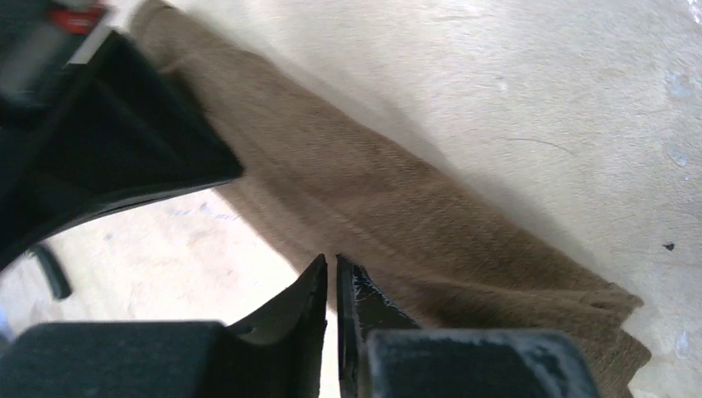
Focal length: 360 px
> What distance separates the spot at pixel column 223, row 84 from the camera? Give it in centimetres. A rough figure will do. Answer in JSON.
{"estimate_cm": 17}
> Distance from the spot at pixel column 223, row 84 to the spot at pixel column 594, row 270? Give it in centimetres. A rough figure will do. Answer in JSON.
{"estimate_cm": 17}
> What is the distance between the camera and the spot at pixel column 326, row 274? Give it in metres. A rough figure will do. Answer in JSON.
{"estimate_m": 0.12}
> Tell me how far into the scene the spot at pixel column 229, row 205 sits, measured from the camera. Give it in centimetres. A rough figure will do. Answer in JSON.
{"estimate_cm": 20}
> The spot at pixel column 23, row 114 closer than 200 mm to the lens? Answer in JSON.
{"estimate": true}
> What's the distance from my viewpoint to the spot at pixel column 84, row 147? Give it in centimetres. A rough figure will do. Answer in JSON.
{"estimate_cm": 12}
